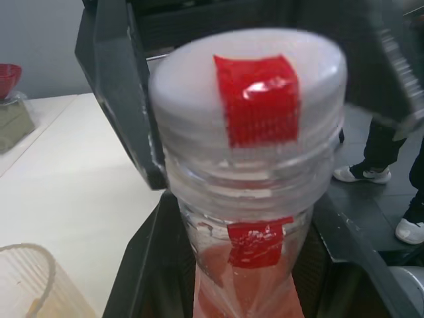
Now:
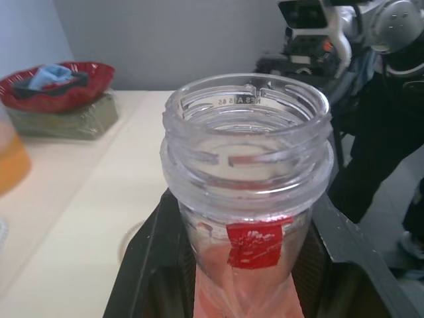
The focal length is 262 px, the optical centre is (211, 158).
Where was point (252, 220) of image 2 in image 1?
moved
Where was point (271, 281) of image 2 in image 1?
on the gripper
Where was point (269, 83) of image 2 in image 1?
moved
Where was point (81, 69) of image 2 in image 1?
out of view
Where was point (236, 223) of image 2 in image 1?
moved
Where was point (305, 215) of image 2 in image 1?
on the gripper
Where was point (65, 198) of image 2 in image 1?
out of view
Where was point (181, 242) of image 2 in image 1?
on the gripper
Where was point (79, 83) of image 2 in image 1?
out of view
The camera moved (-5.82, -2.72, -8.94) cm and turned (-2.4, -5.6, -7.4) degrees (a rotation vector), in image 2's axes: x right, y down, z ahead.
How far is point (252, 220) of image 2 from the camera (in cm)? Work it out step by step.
In image 1: it moved, so can't triangulate
Depth: about 5.5 cm
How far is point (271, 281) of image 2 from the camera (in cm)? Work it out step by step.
In image 1: it moves with the camera, so can't triangulate
Depth: about 6.6 cm
